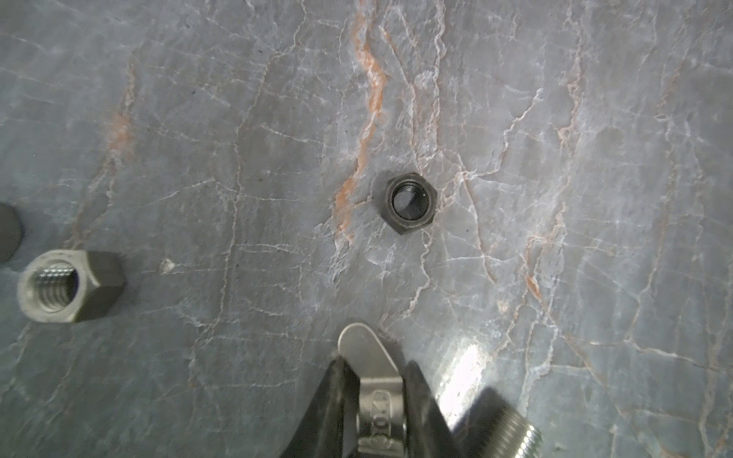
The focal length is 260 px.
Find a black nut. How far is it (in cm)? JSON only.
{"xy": [410, 196], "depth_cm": 11.1}
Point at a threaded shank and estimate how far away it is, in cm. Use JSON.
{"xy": [515, 437], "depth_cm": 8.6}
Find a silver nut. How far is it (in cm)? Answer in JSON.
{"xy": [72, 282], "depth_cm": 9.2}
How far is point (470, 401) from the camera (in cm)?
10.0
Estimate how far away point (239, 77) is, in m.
0.116
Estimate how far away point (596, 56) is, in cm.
12.9
